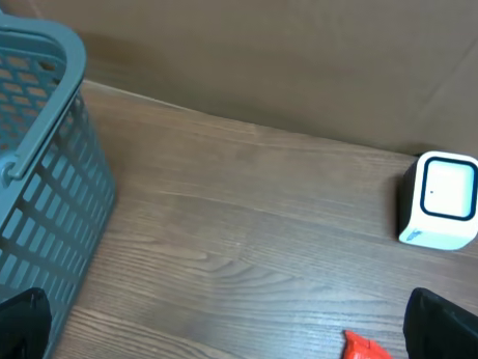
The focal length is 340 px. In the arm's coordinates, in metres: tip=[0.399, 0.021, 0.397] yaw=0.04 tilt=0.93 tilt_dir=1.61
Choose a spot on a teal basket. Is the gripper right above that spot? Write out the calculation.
Teal basket: pixel (15, 250)
Going straight down, the gripper lands at: (222, 349)
Error right in the image ≈ -0.191 m
Error up in the image ≈ 0.075 m
Image right, in the arm's axes = (cos(yaw), sin(yaw)) = (cos(0.04), sin(0.04)) = (0.999, 0.040)
Image up, in the arm's axes = (-sin(yaw), cos(yaw)) = (-0.040, 0.999)
Move = error right × image right + error up × image up = -0.191 × (0.999, 0.040) + 0.075 × (-0.040, 0.999) = (-0.194, 0.067) m
New position = tip + move = (0.399, 0.021) + (-0.194, 0.067) = (0.205, 0.088) m
Distance to move = √((-0.194)² + 0.067²) = 0.205 m
Lined up (within 0.02 m)? 0.205 ≥ 0.02, so no
